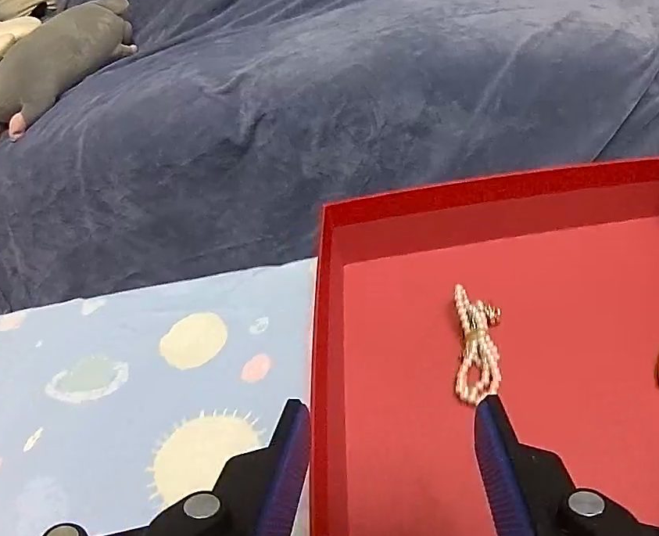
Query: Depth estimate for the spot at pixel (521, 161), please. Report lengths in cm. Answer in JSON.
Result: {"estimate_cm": 68.9}
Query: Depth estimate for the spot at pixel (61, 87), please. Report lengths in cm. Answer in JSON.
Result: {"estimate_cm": 89.7}
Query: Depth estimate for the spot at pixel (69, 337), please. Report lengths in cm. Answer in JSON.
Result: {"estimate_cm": 33.5}
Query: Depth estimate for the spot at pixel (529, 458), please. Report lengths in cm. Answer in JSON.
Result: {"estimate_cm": 8.6}
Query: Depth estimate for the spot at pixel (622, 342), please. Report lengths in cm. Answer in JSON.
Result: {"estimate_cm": 22.1}
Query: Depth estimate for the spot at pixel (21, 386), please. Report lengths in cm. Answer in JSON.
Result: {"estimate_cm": 30.7}
